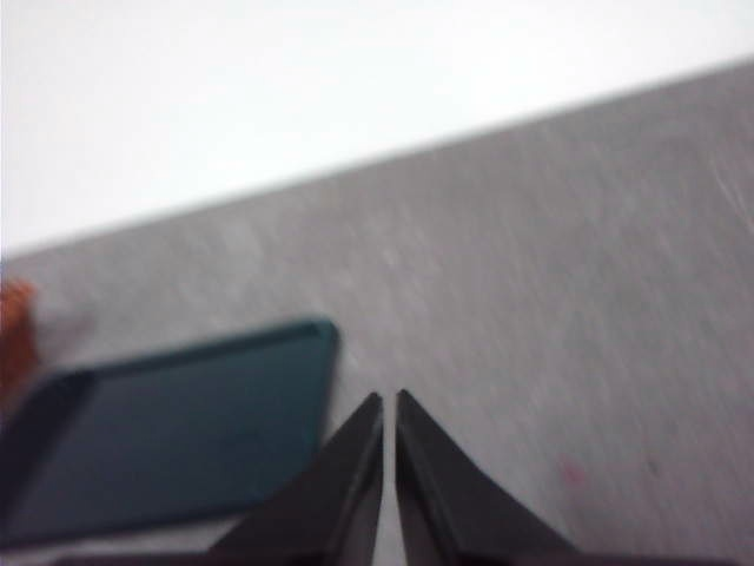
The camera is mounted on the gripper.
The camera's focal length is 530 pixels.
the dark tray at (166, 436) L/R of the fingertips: left
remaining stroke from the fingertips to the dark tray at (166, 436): 0.190 metres
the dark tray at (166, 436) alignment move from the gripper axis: 0.147 metres left / 0.153 metres down
